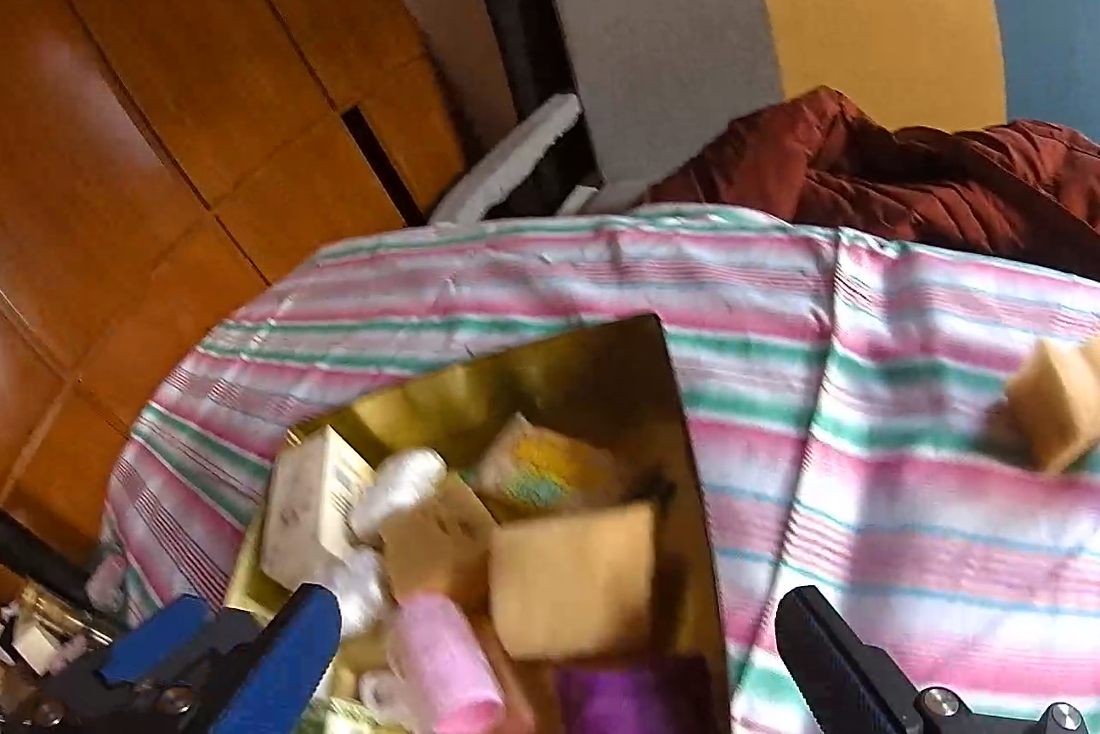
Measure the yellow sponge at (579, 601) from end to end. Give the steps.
Physical span: about 5.9 cm
Edge pixels: (565, 514), (588, 657)
Apparent span = sqrt((588 - 565)^2 + (657 - 514)^2) = 145 px
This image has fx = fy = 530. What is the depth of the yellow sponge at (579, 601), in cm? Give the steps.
Distance from the camera = focal length * physical span / apparent span = 530 * 5.9 / 145 = 21.6 cm
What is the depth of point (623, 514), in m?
0.20
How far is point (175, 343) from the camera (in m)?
0.73
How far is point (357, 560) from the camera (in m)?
0.26
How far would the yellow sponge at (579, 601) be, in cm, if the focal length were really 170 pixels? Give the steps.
Distance from the camera = focal length * physical span / apparent span = 170 * 5.9 / 145 = 6.9 cm
